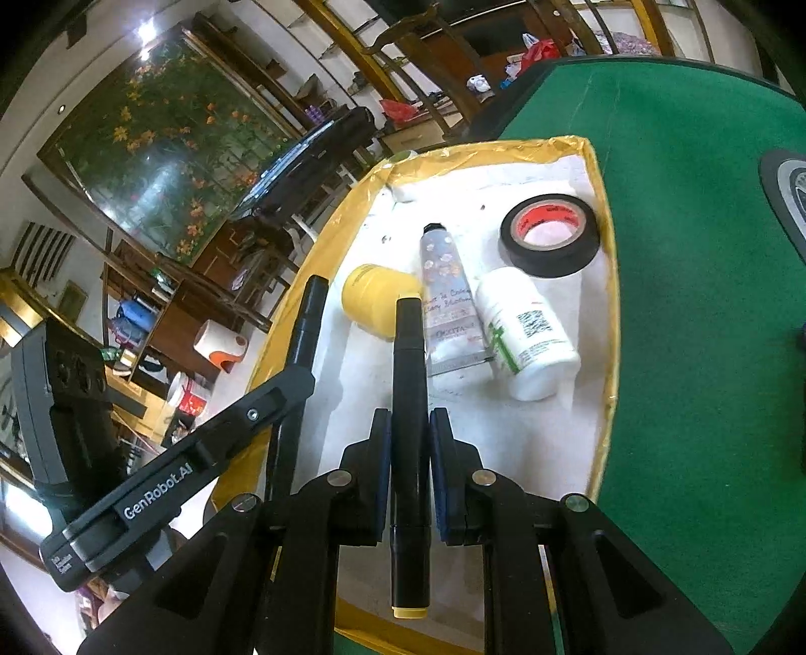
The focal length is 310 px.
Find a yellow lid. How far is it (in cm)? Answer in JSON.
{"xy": [379, 302], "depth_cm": 17.1}
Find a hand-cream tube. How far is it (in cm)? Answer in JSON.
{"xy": [449, 297], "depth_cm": 16.3}
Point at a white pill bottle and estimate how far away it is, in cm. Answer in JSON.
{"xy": [524, 332], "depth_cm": 11.3}
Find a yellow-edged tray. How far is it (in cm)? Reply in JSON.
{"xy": [607, 282], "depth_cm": 13.0}
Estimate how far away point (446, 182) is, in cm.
22.0
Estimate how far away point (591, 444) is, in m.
0.103
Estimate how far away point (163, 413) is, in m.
2.035
